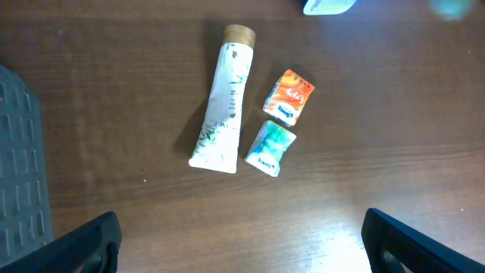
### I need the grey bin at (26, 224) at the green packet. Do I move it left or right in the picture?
Right

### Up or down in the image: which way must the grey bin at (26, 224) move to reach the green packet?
Up

